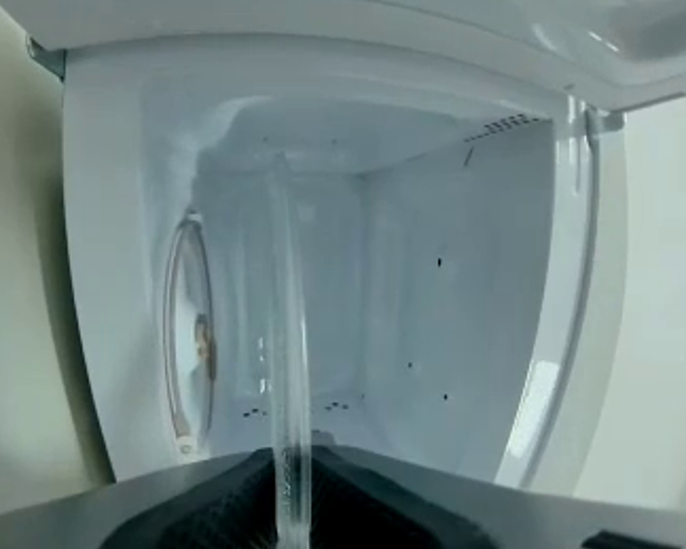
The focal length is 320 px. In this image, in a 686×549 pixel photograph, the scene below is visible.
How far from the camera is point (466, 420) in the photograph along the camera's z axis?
7.97 inches

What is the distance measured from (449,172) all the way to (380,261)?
0.509ft

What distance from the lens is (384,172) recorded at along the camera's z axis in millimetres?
338

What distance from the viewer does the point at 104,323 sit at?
0.09 m

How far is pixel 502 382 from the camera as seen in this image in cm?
17.1

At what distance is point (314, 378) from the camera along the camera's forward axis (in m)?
0.40

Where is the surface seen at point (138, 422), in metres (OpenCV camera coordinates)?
(-0.080, 0.060, 0.103)

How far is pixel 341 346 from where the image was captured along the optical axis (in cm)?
40.3

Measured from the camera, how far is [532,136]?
0.15 m

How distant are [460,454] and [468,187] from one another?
0.592ft

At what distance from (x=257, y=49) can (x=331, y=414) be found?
1.239 ft

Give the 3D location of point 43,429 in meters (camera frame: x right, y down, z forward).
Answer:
(-0.116, 0.061, 0.084)

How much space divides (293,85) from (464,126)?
106 millimetres

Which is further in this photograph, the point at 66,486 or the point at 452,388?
the point at 452,388

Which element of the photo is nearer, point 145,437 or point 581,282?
point 145,437

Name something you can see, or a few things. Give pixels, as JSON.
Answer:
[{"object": "glass turntable plate", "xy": [286, 369]}]

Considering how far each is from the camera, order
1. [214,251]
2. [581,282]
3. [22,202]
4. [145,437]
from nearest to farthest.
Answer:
1. [22,202]
2. [145,437]
3. [581,282]
4. [214,251]

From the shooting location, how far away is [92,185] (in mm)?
84
